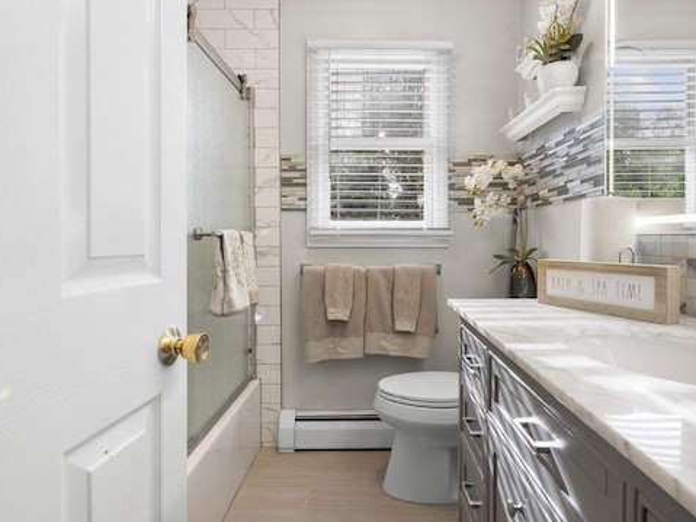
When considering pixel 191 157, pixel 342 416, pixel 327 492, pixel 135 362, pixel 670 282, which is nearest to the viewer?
pixel 135 362

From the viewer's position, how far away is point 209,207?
6.46ft

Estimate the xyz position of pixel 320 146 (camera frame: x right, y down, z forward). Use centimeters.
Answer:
(-14, -58, 264)

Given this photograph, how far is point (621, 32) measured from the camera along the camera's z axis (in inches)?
60.8

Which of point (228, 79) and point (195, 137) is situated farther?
point (228, 79)

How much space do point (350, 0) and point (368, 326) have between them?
1622mm

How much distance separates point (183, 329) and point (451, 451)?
1.52 meters

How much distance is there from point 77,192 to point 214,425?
1577 mm

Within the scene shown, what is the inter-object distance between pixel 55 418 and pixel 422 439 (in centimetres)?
167

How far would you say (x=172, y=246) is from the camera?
0.87 metres

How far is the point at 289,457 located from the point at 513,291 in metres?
1.31

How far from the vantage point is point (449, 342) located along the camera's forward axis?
267cm

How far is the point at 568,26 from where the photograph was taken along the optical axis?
1.85 metres

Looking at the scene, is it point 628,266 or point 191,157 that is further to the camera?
point 191,157

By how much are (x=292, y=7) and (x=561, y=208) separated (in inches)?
64.5

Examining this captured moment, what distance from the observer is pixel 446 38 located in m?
2.60

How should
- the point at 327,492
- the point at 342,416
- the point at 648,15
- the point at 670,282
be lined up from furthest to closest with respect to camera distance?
the point at 342,416
the point at 327,492
the point at 648,15
the point at 670,282

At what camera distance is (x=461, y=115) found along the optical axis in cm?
263

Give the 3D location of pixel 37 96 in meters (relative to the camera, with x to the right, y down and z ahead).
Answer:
(-0.31, -0.17, 0.54)

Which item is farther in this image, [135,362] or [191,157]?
[191,157]

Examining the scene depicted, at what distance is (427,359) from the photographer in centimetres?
267

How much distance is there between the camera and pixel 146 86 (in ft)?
2.53

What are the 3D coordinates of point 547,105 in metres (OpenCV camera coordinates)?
(0.73, -0.57, 1.89)
